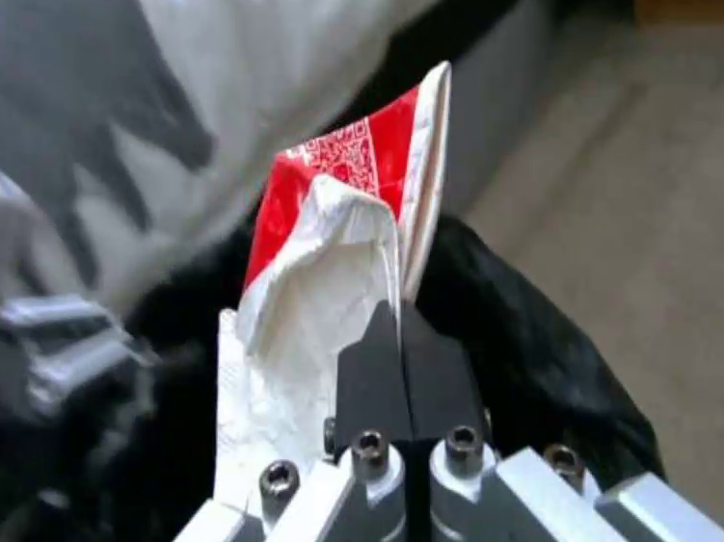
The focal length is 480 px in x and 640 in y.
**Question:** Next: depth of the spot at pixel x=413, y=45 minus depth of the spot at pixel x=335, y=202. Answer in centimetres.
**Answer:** 58.7cm.

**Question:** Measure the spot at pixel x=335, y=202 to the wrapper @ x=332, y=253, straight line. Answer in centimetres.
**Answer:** 1.5cm.

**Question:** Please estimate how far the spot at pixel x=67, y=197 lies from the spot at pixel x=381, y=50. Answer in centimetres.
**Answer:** 43.4cm.

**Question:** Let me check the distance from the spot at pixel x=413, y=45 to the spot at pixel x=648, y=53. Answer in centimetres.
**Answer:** 61.0cm.

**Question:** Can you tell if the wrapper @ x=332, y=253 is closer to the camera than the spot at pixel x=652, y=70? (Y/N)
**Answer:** Y.

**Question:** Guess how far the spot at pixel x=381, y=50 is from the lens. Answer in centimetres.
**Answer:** 69.2cm.

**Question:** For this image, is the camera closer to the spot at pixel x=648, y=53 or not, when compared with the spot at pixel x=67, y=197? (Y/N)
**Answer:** N.

